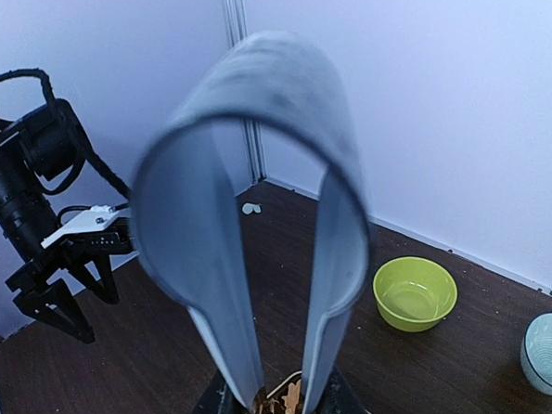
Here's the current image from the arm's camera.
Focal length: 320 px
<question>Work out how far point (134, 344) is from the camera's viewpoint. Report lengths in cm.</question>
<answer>38.9 cm or so.</answer>
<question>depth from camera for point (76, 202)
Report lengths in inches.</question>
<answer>That's 19.1 in.</answer>
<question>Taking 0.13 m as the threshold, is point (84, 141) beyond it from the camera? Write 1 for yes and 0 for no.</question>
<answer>1</answer>
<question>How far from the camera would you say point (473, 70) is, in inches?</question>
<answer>13.8 in from the camera.</answer>
